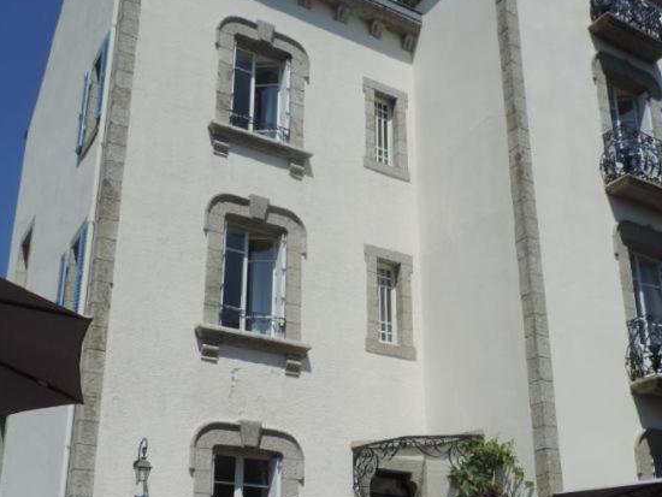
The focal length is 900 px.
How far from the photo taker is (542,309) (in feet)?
37.8

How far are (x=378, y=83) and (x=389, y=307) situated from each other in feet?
12.7

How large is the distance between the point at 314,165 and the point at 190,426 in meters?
4.53

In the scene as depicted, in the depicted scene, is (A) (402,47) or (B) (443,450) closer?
(B) (443,450)

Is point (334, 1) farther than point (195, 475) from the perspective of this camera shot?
Yes

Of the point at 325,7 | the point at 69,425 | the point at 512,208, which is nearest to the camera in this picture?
the point at 69,425

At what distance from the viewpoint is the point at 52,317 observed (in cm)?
412

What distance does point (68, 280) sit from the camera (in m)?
12.4

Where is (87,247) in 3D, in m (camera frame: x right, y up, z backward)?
(-3.02, 0.00, -11.38)

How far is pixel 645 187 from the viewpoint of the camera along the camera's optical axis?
43.8 ft

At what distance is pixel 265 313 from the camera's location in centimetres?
1216

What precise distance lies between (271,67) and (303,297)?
3859mm

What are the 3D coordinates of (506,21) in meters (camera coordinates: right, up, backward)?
(2.63, 3.39, -13.58)

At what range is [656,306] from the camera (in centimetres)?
1355

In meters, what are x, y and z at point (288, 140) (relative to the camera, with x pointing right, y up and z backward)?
(-0.61, 1.57, -13.31)

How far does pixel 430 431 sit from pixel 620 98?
669cm

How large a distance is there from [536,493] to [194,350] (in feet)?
14.9

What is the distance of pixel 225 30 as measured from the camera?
13.4m

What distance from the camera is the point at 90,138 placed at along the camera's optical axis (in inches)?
496

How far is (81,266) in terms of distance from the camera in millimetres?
11652

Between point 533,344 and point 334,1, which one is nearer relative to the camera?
point 533,344

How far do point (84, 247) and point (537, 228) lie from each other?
595 centimetres

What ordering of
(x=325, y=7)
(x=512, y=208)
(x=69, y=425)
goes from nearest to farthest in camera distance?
(x=69, y=425)
(x=512, y=208)
(x=325, y=7)
